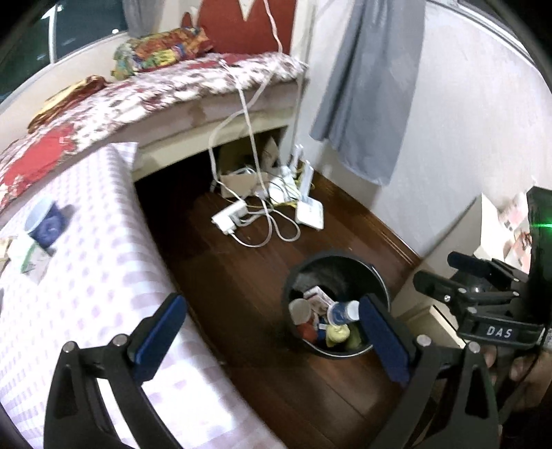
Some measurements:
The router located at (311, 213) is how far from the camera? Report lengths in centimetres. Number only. 81.4
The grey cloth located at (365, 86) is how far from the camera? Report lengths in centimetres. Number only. 39.5
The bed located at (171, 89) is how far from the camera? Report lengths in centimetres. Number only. 42.4
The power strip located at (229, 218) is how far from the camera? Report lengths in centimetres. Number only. 75.2
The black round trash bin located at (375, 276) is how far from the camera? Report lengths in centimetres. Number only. 43.2
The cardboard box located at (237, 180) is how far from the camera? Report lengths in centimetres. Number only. 81.9
